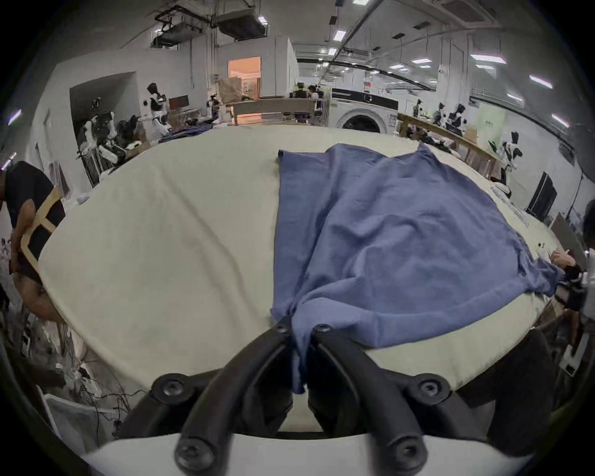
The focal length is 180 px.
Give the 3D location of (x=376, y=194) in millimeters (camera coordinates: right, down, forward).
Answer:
(133, -74, 273)

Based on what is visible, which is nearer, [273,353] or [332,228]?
[273,353]

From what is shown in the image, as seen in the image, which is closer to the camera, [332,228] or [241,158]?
[332,228]

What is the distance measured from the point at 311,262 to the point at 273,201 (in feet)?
0.387

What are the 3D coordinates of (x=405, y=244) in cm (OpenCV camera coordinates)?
(13.9, 0.8, 20.1)

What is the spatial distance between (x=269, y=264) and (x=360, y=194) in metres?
0.181

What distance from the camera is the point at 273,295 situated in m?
0.150

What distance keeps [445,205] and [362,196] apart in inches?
7.12

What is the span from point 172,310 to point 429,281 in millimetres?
281

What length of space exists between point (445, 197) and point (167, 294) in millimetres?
488

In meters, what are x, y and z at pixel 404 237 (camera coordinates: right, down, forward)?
(0.141, -0.001, 0.206)

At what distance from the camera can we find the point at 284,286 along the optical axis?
0.517 feet

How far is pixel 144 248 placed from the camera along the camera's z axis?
0.577ft

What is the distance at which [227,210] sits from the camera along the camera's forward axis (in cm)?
23.3

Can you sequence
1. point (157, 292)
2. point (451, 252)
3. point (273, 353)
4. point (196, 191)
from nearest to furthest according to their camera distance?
point (273, 353), point (157, 292), point (451, 252), point (196, 191)

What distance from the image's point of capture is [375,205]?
25.5cm

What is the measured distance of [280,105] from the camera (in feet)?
3.981

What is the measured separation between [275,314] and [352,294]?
7.3cm

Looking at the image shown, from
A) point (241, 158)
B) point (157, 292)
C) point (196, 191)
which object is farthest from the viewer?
point (241, 158)

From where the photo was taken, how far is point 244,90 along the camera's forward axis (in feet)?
4.249

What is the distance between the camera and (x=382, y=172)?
32.1cm

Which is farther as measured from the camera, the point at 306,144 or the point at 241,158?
the point at 306,144

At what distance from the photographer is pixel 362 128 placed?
1.239 m
